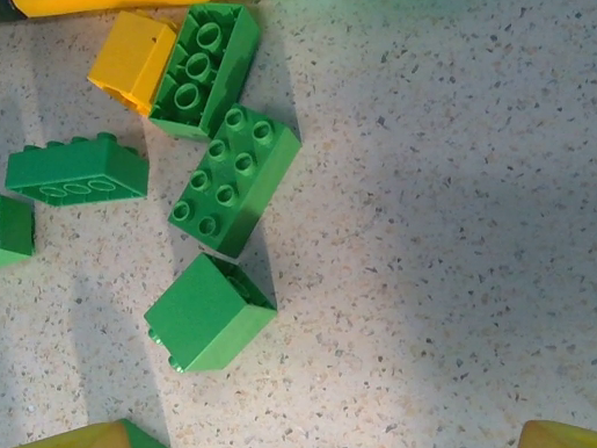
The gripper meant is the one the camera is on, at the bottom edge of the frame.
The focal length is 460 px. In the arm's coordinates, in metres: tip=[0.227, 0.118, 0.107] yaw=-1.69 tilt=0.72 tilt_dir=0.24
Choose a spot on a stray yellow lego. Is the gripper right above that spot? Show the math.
Stray yellow lego: at (126, 70)
Where the gripper would land: (393, 408)
Error right in the picture ≈ -0.114 m
Error up in the picture ≈ 0.157 m
Picture right, in the arm's axes = (cos(yaw), sin(yaw)) = (cos(-1.69), sin(-1.69)) = (-0.119, -0.993)
Picture up, in the arm's axes = (-sin(yaw), cos(yaw)) = (0.993, -0.119)
Move = error right × picture right + error up × picture up = -0.114 × (-0.119, -0.993) + 0.157 × (0.993, -0.119) = (0.169, 0.095) m
Target = tip + move = (0.227, 0.118) + (0.169, 0.095) = (0.396, 0.213) m
Length of the move = √(0.169² + 0.095²) = 0.194 m
Lined up (within 0.02 m)? 0.194 ≥ 0.02, so no
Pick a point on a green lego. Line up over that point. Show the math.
Green lego: at (212, 310)
Where the gripper would land: (393, 408)
Error right in the picture ≈ -0.065 m
Error up in the picture ≈ 0.040 m
Picture right, in the arm's axes = (cos(yaw), sin(yaw)) = (cos(-1.69), sin(-1.69)) = (-0.119, -0.993)
Picture up, in the arm's axes = (-sin(yaw), cos(yaw)) = (0.993, -0.119)
Move = error right × picture right + error up × picture up = -0.065 × (-0.119, -0.993) + 0.040 × (0.993, -0.119) = (0.047, 0.060) m
Target = tip + move = (0.227, 0.118) + (0.047, 0.060) = (0.274, 0.178) m
Length of the move = √(0.047² + 0.060²) = 0.076 m
Lined up before moving (within 0.02 m)? 0.076 ≥ 0.02, so no
